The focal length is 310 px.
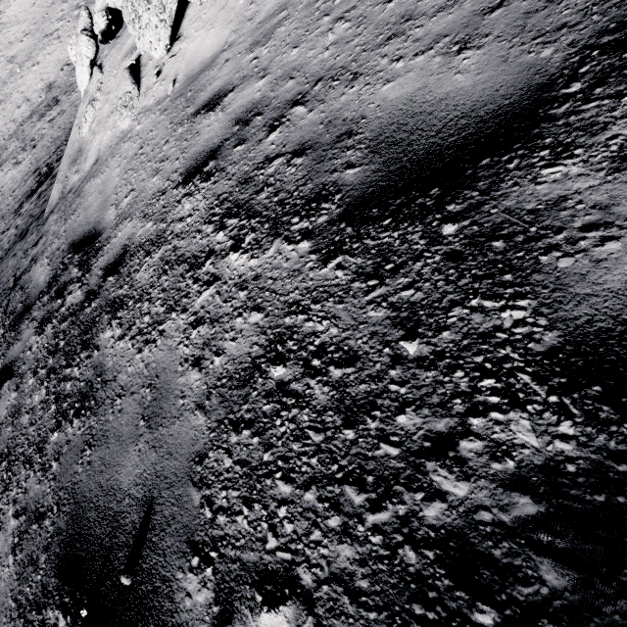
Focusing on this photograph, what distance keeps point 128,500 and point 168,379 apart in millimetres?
653

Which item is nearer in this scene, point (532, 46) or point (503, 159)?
point (503, 159)

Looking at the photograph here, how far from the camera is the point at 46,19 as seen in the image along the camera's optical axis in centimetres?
4359

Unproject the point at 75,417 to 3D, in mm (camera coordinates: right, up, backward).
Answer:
(-1818, -798, -2398)

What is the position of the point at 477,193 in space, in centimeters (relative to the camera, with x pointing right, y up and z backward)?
(66, 48, -126)

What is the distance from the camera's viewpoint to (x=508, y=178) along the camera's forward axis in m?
1.22

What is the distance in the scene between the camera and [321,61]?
2.41 meters

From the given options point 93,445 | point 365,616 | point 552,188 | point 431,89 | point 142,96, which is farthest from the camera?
point 142,96

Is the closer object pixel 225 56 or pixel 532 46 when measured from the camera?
pixel 532 46

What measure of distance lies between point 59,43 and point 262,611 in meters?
60.6

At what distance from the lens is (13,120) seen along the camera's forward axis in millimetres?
40531

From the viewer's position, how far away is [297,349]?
4.73 ft

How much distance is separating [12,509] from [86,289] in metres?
2.04

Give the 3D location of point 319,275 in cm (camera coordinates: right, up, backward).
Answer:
(3, 18, -153)

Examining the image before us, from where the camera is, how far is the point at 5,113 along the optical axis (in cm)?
4294

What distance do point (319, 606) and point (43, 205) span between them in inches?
640

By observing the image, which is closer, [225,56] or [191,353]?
[191,353]

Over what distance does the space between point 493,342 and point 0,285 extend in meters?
10.8

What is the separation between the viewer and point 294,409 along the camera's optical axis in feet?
4.38

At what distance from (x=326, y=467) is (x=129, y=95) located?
6.34 m

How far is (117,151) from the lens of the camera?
484 centimetres

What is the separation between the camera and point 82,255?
3.94 metres

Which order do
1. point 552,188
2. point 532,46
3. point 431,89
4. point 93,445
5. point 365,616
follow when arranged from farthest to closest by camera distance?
point 93,445 > point 431,89 > point 532,46 > point 552,188 > point 365,616
